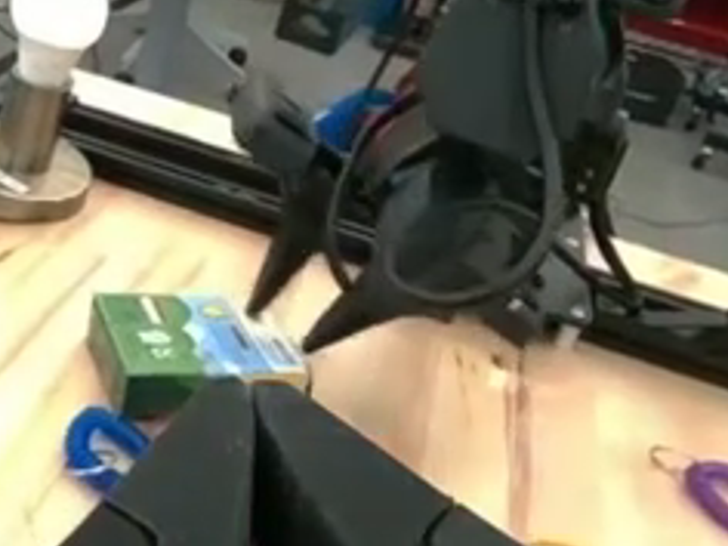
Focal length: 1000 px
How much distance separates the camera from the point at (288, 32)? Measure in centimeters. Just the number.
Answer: 188.3
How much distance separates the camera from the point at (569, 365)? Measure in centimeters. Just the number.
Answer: 64.3
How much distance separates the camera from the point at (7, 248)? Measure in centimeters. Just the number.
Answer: 56.8
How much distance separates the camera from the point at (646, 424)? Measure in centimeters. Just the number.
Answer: 61.0
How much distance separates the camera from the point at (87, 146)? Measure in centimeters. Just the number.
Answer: 68.0
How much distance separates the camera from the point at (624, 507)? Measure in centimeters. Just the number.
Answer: 53.7
